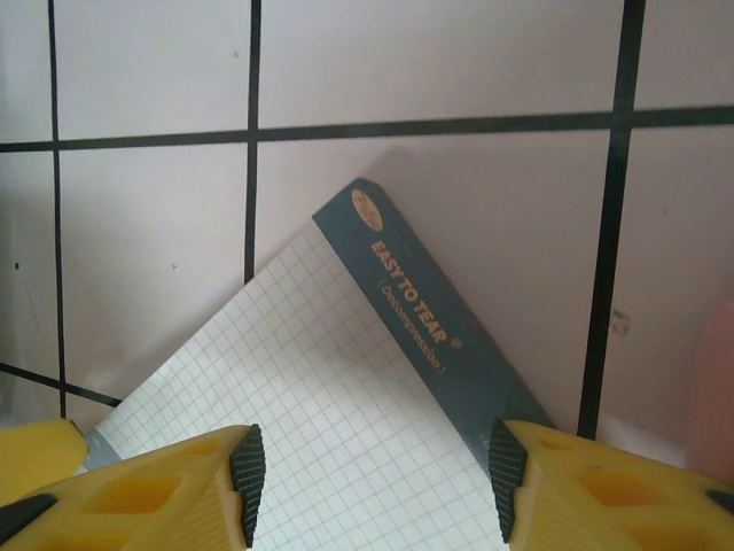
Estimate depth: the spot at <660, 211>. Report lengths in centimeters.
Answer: 9.5 centimeters
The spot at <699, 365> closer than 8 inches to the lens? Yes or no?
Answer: Yes
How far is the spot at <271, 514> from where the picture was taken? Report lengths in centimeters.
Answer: 14.8 centimeters
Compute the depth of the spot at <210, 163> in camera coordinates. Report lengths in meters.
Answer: 0.146 meters
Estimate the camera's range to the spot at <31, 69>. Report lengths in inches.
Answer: 7.2 inches
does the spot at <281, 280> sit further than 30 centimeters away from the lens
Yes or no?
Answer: No
